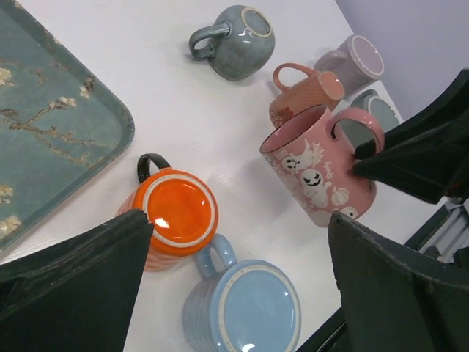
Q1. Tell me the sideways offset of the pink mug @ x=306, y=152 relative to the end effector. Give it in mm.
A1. 62mm to the right, approximately.

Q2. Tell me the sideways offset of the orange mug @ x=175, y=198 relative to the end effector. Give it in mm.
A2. 63mm to the left, approximately.

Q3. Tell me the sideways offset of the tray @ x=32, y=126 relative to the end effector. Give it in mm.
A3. 216mm to the left, approximately.

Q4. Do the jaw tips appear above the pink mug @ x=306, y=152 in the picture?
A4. No.

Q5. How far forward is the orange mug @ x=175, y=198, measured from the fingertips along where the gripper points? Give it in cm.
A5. I'd say 8.9cm.

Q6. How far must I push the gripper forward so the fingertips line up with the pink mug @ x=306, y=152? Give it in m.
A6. 0.139m ahead.

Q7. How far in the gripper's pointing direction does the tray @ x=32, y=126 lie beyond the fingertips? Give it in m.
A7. Roughly 0.160m.

